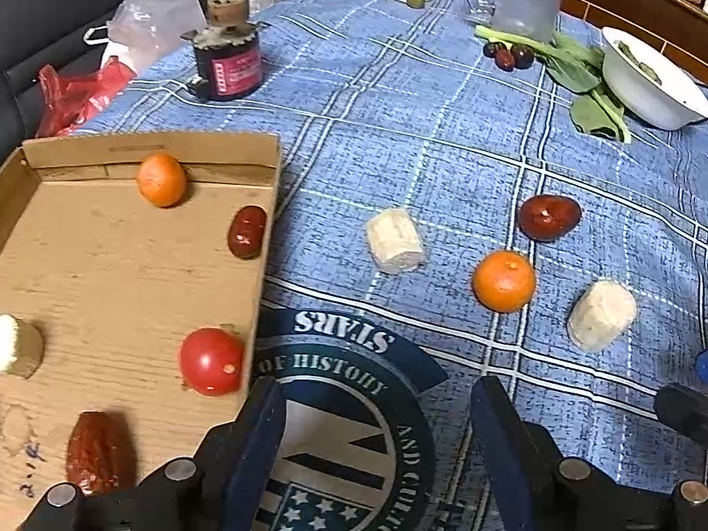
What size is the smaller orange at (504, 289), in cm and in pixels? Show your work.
True size ≈ 3.3 cm
Endpoints: (504, 250), (504, 312)
Size in the image = 312 - 250 = 62 px
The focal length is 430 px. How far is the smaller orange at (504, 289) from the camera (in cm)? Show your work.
Depth = focal length * true size / size in the image = 430 * 3.3 / 62 = 22.9 cm
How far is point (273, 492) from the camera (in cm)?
16.5
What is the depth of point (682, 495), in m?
0.06
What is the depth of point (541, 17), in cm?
40.0
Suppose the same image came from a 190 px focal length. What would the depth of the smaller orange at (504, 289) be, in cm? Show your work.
Depth = focal length * true size / size in the image = 190 * 3.3 / 62 = 10.1 cm
